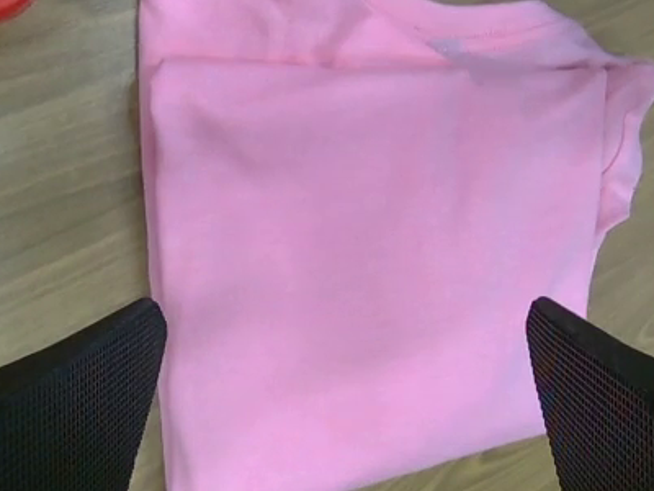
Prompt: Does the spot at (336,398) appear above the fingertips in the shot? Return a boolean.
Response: False.

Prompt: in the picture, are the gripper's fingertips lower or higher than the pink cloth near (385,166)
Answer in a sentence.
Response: In the picture, the gripper's fingertips appear lower than the pink cloth near (385,166).

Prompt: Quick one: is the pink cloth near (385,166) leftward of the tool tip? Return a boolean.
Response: False

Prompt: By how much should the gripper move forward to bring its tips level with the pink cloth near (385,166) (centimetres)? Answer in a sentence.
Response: The fingertips would come level with the pink cloth near (385,166) after a forward move of 10.8 centimeters.

